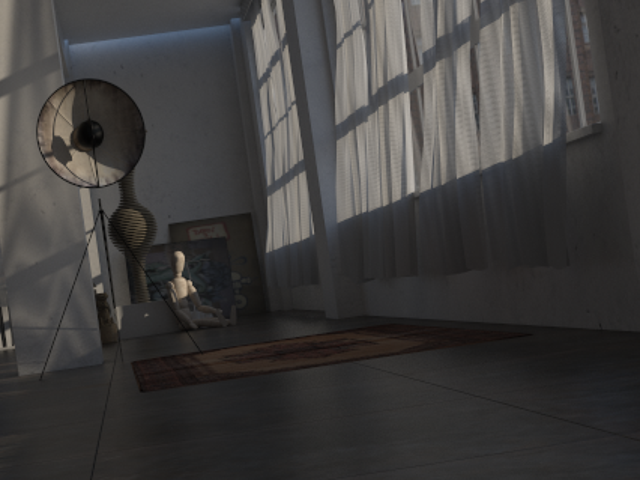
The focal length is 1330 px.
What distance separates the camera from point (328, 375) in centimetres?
539

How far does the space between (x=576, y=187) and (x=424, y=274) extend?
3.23m

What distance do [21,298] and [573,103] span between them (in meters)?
4.51

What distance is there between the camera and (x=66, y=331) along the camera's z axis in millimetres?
9207

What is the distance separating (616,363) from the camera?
4.28 metres

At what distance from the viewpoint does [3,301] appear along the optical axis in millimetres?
16888

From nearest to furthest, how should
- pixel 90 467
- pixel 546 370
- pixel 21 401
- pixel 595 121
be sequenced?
pixel 90 467 → pixel 546 370 → pixel 595 121 → pixel 21 401

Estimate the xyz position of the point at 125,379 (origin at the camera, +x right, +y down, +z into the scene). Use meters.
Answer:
(-1.03, 0.74, 6.98)

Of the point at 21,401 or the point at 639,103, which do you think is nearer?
the point at 639,103

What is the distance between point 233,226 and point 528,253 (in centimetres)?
1255

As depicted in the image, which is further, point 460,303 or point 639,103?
point 460,303

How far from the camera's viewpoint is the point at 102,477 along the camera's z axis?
3155 millimetres

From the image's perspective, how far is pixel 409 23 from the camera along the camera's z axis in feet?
29.8

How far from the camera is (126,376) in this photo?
23.8ft

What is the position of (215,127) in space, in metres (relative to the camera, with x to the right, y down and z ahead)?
(-1.45, -1.55, 18.38)

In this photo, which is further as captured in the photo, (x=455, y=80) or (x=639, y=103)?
(x=455, y=80)

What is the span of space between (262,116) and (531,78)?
11.0m

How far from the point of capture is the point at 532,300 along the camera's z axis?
22.3ft

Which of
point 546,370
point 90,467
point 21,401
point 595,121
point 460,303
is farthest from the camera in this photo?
point 460,303

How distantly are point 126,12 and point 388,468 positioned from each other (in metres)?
14.5

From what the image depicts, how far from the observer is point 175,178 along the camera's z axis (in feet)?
59.9

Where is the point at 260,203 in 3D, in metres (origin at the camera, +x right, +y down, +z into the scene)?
(-0.81, -0.49, 18.04)

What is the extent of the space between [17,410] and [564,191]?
2.55 meters
